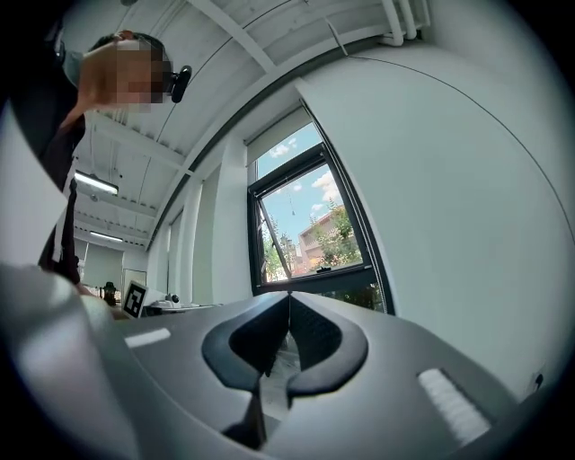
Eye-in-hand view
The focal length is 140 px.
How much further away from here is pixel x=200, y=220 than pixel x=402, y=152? roughly 1.013 m
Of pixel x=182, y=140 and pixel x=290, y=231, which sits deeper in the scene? pixel x=182, y=140
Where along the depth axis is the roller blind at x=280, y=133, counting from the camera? roughly 1.032 m
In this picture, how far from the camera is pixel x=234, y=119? roughly 1.166 m
